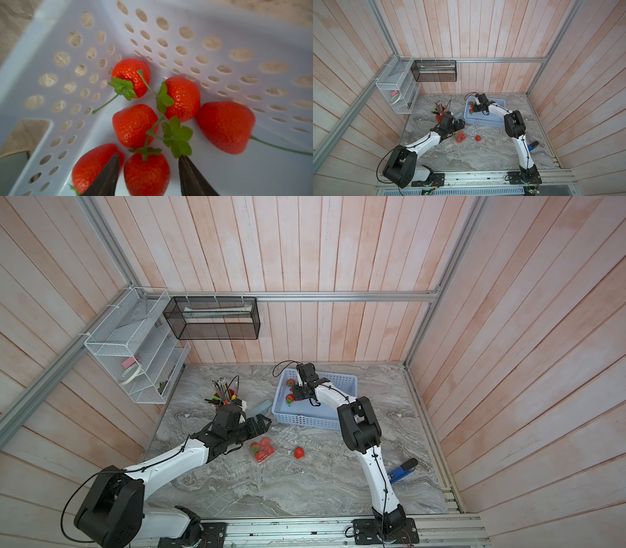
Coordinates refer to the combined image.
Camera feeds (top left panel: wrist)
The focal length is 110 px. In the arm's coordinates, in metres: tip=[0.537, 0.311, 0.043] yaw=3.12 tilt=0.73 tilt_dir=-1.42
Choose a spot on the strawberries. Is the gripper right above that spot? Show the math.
Strawberries: at (135, 125)
Going straight down, the gripper lands at: (151, 159)
Gap right in the picture ≈ -0.011 m
Gap up in the picture ≈ 0.026 m
Picture right, in the arm's axes = (cos(yaw), sin(yaw)) = (cos(3.12), sin(3.12)) = (-1.000, 0.022)
Picture up, in the arm's axes = (-sin(yaw), cos(yaw)) = (-0.022, -1.000)
Move = gap right × picture right + gap up × picture up = -0.011 × (-1.000, 0.022) + 0.026 × (-0.022, -1.000) = (0.010, -0.026) m
Target = tip + move = (0.537, 0.311) + (0.010, -0.026) = (0.547, 0.285) m
Distance to move = √(0.010² + (-0.026)²) = 0.028 m
Lined up (within 0.02 m)? 0.028 ≥ 0.02, so no
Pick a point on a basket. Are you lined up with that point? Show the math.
Basket: at (50, 55)
Going straight down, the gripper lands at: (151, 159)
Gap right in the picture ≈ -0.050 m
Gap up in the picture ≈ 0.062 m
Picture right, in the arm's axes = (cos(yaw), sin(yaw)) = (cos(3.12), sin(3.12)) = (-1.000, 0.022)
Picture up, in the arm's axes = (-sin(yaw), cos(yaw)) = (-0.022, -1.000)
Move = gap right × picture right + gap up × picture up = -0.050 × (-1.000, 0.022) + 0.062 × (-0.022, -1.000) = (0.049, -0.063) m
Target = tip + move = (0.537, 0.311) + (0.049, -0.063) = (0.586, 0.248) m
Distance to move = √(0.049² + (-0.063)²) = 0.080 m
Lined up (within 0.02 m)? 0.080 ≥ 0.02, so no
